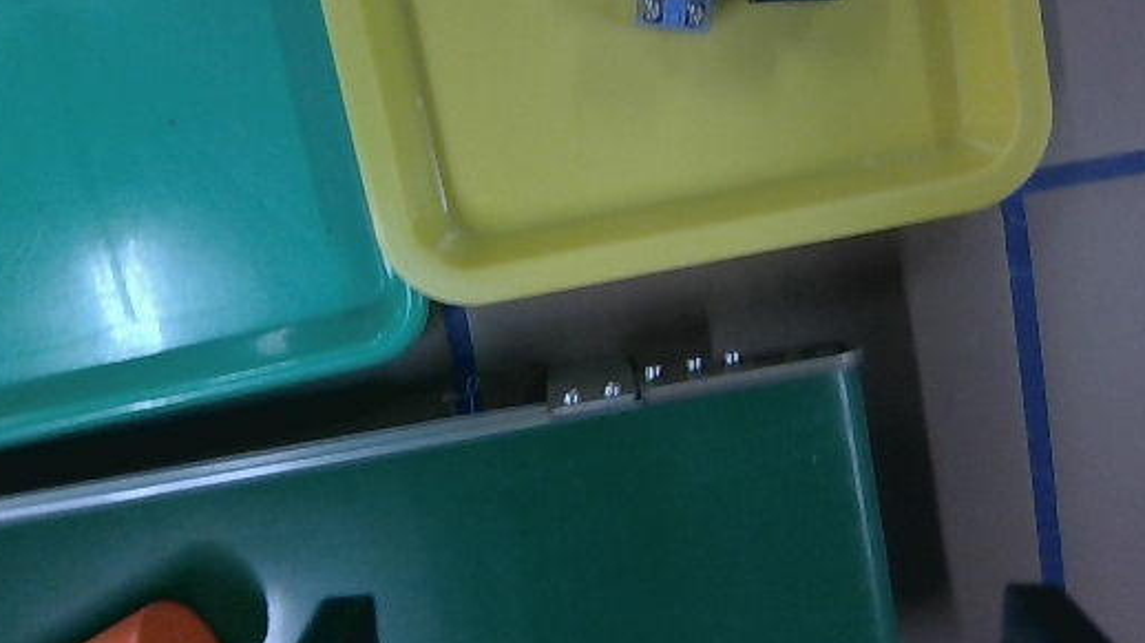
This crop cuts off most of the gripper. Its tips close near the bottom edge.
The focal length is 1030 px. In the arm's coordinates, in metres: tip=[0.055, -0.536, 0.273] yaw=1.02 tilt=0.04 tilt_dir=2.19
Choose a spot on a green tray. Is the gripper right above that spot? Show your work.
Green tray: at (133, 230)
Going straight down, the gripper lands at: (629, 332)
Gap right in the picture ≈ -0.201 m
Gap up in the picture ≈ 0.047 m
Picture right, in the arm's axes = (cos(yaw), sin(yaw)) = (cos(1.02), sin(1.02)) = (0.523, 0.852)
Picture up, in the arm's axes = (-sin(yaw), cos(yaw)) = (-0.852, 0.523)
Move = gap right * picture right + gap up * picture up = -0.201 * (0.523, 0.852) + 0.047 * (-0.852, 0.523) = (-0.145, -0.147) m
Goal = tip + move = (0.055, -0.536) + (-0.145, -0.147) = (-0.090, -0.683) m
Length of the move = sqrt((-0.145)^2 + (-0.147)^2) = 0.206 m
Lined up (within 0.02 m)? 0.206 >= 0.02, so no
